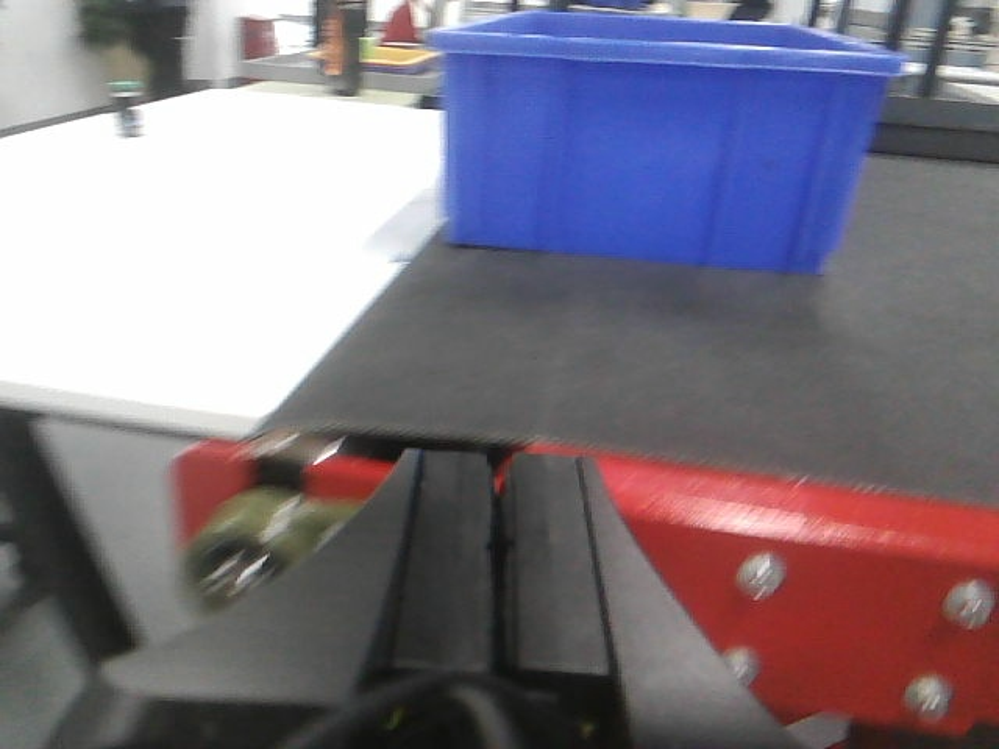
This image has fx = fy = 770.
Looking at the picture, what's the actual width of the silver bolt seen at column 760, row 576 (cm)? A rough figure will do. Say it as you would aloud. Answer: Two centimetres.
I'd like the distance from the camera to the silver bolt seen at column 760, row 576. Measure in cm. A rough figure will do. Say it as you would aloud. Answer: Thirty-three centimetres.
